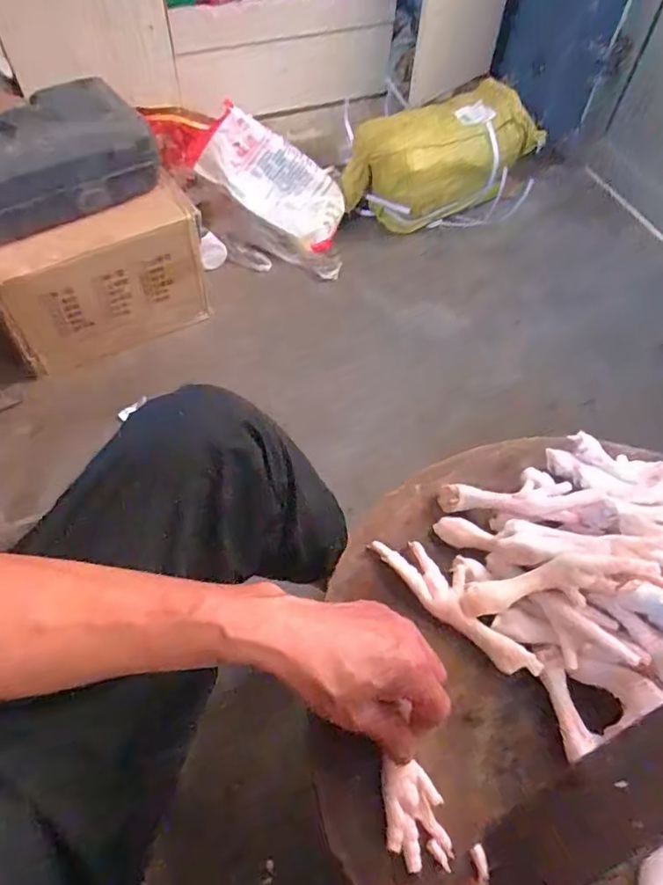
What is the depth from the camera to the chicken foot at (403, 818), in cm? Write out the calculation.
Opposite edges: (411, 760), (420, 871)
Physical size parallel to the image plane ≈ 7.1 cm
Apparent size = √((420 − 411)² + (871 − 760)²) = 111 px
Focal length ≈ 560 px
Distance = focal length × physical size ÷ apparent size = 560 × 7.1 ÷ 111 = 35.8 cm
